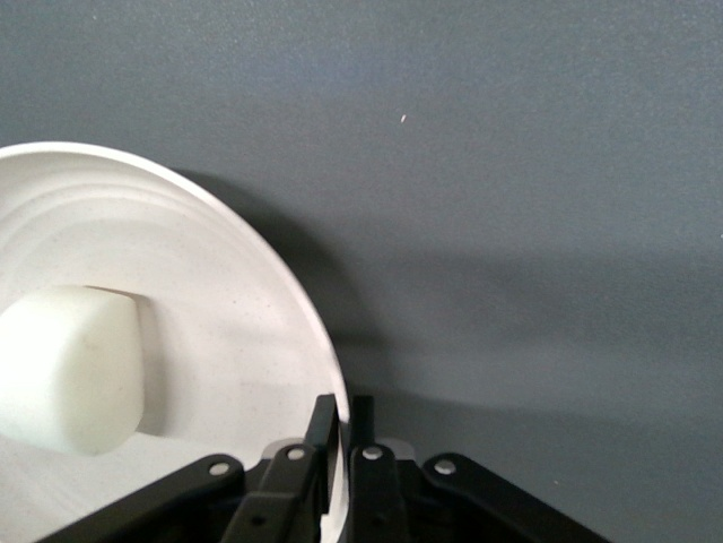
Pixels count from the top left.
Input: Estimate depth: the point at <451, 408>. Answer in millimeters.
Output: It's roughly 177 millimeters from the lens.
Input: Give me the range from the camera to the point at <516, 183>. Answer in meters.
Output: The camera is 0.149 meters from the point at <516, 183>.
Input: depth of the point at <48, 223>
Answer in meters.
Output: Looks like 0.171 meters.
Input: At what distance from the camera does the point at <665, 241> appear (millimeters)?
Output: 147 millimeters or so.
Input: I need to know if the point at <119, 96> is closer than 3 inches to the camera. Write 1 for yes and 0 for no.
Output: 0
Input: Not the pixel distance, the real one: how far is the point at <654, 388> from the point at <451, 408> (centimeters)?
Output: Best guess: 7.6 centimeters.
